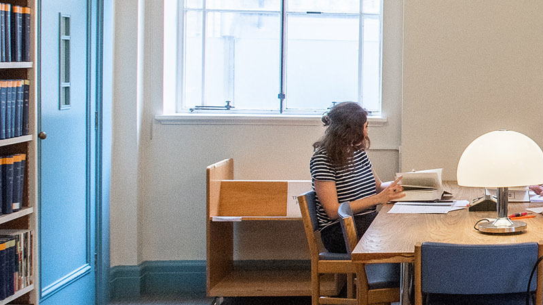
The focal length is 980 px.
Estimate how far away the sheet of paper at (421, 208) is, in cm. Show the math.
Opposite edges: (390, 208), (464, 208)
Real size ~ 32.7 cm
Apparent size = 464 - 390 = 74 px
Depth = focal length * real size / apparent size = 980 * 32.7 / 74 = 433.1 cm
